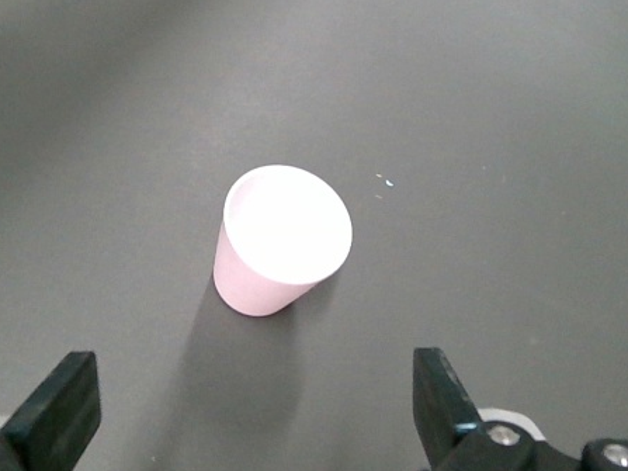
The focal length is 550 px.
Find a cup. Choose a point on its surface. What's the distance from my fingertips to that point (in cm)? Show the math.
Where the fingertips would meet: at (258, 386), depth ~ 16.4 cm
Cup: at (285, 234), depth ~ 35.1 cm
Ahead = object depth - fingertip depth = 35.1 - 16.4 = 18.7 cm
Right of the fingertips ~ 0.6 cm
Down from the fingertips ~ -2.8 cm
Total distance = sqrt(ahead**2 + right**2 + down**2) = sqrt(18.7**2 + 0.6**2 + (-2.8)**2) = 18.9 cm
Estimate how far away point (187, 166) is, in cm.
40.5
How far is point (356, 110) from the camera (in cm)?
49.7
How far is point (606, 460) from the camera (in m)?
0.10
